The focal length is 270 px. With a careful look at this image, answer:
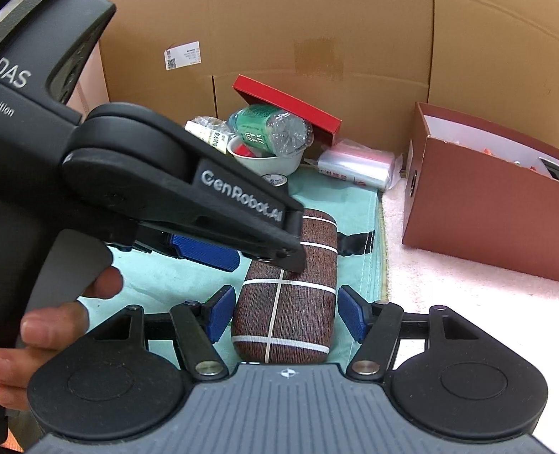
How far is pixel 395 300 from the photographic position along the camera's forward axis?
0.185m

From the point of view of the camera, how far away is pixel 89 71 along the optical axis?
0.321m

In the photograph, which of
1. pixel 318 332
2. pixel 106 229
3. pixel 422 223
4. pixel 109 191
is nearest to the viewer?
pixel 109 191

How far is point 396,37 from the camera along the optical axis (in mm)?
272

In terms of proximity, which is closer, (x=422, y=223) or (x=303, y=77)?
(x=422, y=223)

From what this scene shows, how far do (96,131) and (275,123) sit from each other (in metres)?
0.249

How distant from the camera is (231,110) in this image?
0.415 metres

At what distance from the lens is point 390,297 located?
189 millimetres

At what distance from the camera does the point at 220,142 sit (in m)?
0.359

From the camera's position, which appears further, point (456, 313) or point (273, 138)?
point (273, 138)

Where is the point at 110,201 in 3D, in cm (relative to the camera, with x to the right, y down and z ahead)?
(-5.4, -0.8, 7.2)

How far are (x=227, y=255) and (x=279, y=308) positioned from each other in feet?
0.225

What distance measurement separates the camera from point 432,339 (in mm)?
65

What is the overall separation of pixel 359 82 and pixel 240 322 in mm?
353

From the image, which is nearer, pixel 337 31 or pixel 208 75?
pixel 337 31

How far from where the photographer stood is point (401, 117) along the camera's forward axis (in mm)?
338

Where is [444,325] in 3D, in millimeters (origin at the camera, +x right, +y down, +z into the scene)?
(58, 35, 77)

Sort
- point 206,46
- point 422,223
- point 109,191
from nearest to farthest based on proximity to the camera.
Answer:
point 109,191
point 422,223
point 206,46

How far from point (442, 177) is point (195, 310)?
0.645 feet

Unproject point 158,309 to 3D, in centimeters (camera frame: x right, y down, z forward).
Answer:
(-9.7, 6.6, 19.0)

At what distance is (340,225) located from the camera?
0.885ft

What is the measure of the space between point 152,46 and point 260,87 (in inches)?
11.43

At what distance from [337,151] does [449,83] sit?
0.657 ft
